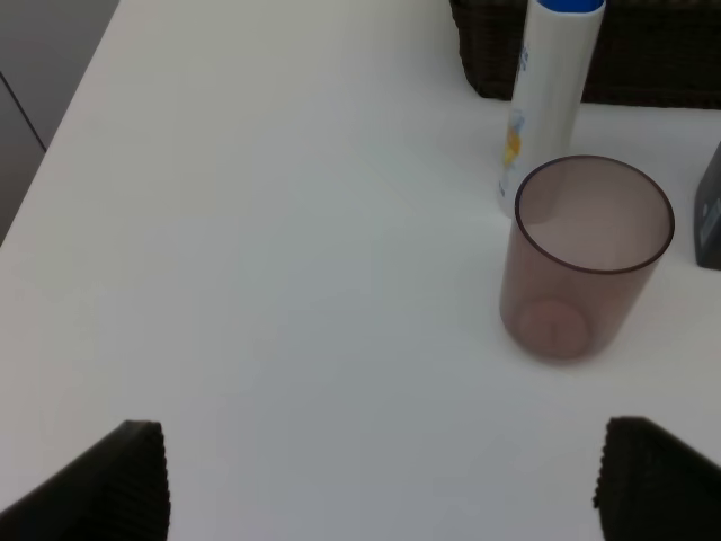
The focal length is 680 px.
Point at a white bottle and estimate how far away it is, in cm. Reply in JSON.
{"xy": [546, 100], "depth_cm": 38.4}
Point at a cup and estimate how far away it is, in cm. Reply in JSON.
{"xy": [586, 258], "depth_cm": 37.7}
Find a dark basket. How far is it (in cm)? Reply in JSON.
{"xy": [665, 55], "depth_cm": 45.7}
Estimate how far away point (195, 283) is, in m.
0.425
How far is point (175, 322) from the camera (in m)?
0.410
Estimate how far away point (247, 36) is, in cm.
56.9
